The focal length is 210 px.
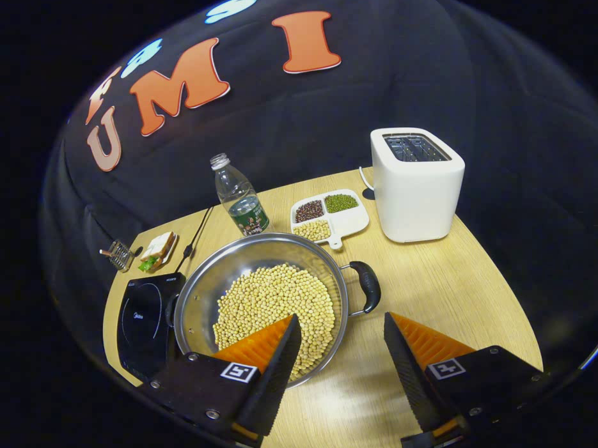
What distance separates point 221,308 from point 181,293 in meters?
0.074

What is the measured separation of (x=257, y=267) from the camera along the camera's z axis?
347 millimetres

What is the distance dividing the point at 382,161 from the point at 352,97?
38.6 cm

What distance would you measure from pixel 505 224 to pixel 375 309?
0.589m

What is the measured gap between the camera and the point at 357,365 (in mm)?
184

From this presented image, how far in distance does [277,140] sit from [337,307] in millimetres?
545

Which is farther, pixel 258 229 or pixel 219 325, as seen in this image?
pixel 258 229

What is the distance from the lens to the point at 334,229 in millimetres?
380

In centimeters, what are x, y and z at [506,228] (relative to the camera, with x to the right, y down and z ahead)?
(65.2, 1.1, 40.2)

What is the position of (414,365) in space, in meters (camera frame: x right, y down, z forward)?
(0.049, 0.075, 0.062)

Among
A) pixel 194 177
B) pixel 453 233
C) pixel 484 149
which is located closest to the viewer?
pixel 453 233

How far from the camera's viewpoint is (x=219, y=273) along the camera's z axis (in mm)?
331

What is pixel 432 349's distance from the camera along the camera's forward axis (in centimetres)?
6.9

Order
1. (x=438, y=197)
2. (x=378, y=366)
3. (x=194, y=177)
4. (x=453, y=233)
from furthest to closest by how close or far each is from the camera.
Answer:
(x=194, y=177), (x=453, y=233), (x=438, y=197), (x=378, y=366)

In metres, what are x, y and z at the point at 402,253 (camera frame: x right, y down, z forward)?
(0.167, 0.055, 0.299)

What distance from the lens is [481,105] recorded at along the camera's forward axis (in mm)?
313

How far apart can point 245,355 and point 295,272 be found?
234 millimetres

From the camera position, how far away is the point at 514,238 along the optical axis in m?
0.372

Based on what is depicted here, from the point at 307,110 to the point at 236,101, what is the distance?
0.707ft

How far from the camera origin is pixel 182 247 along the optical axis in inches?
20.10

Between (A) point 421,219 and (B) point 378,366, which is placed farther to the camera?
(A) point 421,219

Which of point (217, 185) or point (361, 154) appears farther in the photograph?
point (361, 154)

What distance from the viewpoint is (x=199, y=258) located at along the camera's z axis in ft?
1.490
